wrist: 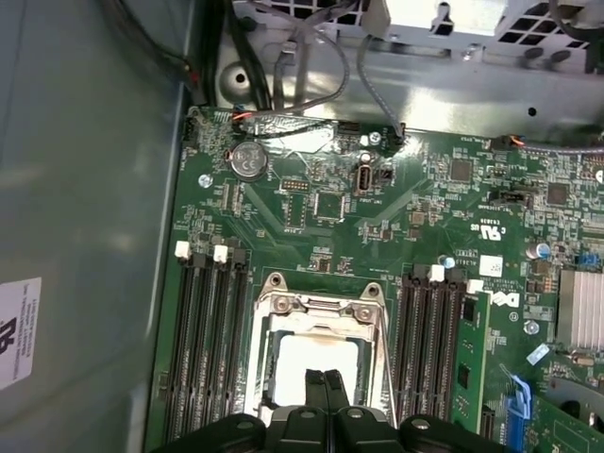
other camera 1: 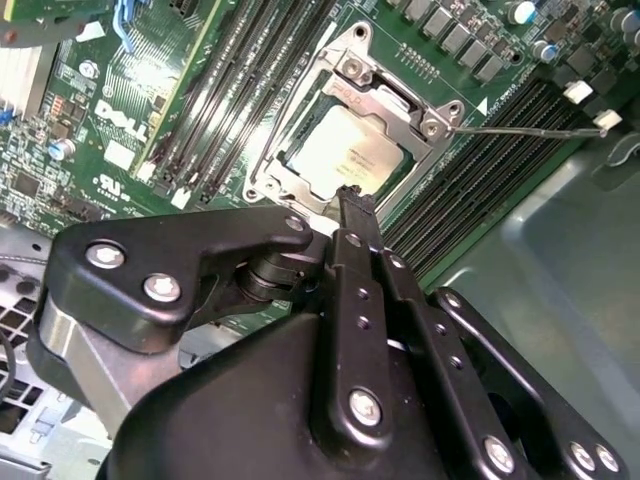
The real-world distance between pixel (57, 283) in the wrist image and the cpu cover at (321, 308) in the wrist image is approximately 0.13 m.
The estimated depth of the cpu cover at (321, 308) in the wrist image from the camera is 0.21 m.
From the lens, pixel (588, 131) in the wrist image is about 0.23 m away.
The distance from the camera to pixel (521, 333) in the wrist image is 0.21 m.
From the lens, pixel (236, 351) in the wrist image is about 0.21 m away.
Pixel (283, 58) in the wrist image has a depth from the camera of 0.23 m.
